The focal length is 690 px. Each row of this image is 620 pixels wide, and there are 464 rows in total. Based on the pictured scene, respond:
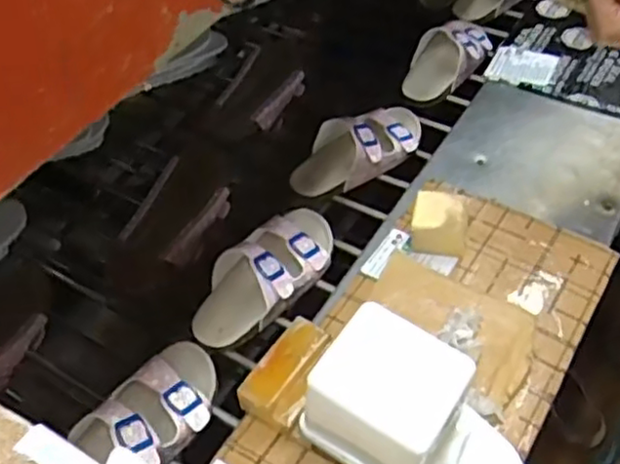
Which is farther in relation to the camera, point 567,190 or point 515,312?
point 567,190

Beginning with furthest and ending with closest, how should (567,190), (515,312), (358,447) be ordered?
(567,190) → (515,312) → (358,447)

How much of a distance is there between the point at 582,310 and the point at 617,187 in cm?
21.2

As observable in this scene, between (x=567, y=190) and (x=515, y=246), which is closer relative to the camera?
(x=515, y=246)

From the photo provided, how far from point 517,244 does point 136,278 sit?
1.516 feet

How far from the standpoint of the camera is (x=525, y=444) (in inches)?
24.08

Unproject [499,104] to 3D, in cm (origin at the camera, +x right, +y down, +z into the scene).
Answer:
(26.2, -17.6, 94.5)

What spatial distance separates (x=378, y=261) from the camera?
760 mm

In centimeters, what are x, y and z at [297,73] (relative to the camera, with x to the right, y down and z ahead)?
(-1.9, -24.1, 104.7)

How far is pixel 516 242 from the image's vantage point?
76.6cm

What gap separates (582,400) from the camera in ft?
4.76

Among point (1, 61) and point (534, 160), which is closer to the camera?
point (1, 61)

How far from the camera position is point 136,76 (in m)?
0.40

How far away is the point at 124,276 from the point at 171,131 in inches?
28.89

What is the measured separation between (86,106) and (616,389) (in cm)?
137.8

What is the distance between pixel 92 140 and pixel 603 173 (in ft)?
2.32

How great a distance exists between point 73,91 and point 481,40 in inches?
33.23

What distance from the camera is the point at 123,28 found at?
0.38 metres

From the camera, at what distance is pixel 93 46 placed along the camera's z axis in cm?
36.4

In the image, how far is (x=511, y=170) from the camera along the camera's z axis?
85.6 cm

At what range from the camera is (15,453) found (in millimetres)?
254

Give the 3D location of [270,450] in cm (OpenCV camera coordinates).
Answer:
(-3.5, 19.9, 62.5)

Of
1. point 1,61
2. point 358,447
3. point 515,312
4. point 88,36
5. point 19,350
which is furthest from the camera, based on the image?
point 19,350
